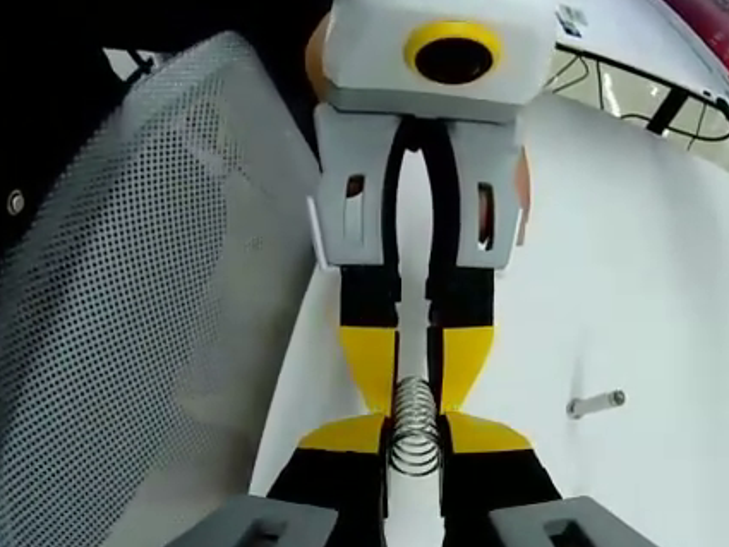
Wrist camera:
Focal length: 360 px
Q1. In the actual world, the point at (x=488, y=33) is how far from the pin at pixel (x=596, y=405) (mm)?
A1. Approximately 233 millimetres.

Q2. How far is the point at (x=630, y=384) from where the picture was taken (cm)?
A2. Around 23.6 centimetres.

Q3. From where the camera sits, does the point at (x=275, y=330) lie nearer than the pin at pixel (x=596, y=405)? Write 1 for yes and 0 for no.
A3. 0

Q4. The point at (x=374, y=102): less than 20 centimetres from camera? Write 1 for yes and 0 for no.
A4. 1

